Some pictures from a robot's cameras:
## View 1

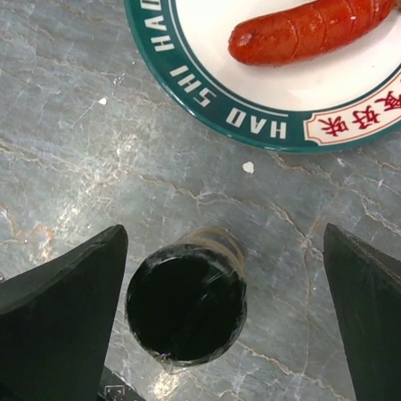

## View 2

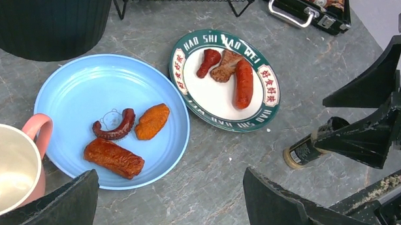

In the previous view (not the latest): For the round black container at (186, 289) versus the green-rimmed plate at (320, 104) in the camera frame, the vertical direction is down.
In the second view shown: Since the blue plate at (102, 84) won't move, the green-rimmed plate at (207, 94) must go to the left in the image to meet it.
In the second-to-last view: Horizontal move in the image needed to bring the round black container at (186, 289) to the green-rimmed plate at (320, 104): right.
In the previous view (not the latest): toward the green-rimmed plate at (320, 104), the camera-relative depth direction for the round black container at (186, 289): farther
